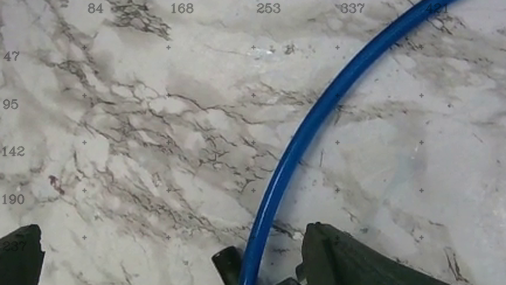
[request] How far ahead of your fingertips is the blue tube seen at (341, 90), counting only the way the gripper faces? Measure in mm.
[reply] Only counting the approach direction, the blue tube seen at (341, 90) is forward of the fingertip plane by 158mm.
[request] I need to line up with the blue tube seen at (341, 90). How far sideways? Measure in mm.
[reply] Compared with the fingertips, the blue tube seen at (341, 90) sits off to the side by 106mm to the right.
